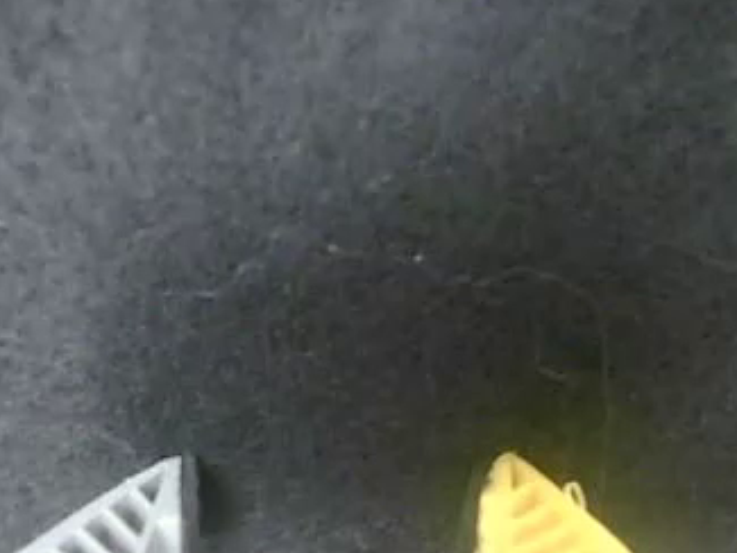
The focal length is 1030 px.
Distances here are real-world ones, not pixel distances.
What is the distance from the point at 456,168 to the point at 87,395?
0.062 meters

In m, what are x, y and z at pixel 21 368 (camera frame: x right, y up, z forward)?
(-0.050, -0.013, 0.147)

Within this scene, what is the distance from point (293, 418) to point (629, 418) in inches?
1.91

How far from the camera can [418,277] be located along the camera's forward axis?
0.142 metres

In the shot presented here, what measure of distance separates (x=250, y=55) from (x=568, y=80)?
0.039 meters

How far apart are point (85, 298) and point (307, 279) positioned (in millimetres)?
31

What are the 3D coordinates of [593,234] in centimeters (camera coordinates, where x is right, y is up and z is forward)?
(3.0, 0.5, 14.0)

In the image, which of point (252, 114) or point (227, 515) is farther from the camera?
point (227, 515)

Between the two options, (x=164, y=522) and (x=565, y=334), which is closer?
(x=164, y=522)

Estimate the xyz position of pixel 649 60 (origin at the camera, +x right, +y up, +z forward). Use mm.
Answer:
(34, 26, 131)

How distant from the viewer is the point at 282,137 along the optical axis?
0.438 feet

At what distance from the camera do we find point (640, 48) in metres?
0.130

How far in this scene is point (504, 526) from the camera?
11.5cm

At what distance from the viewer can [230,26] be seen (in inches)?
5.04

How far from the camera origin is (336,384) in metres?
0.149

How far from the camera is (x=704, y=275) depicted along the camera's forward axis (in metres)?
0.142

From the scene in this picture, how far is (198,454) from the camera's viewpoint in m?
0.153

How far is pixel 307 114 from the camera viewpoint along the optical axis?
0.132 m

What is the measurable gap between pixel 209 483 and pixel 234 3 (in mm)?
71
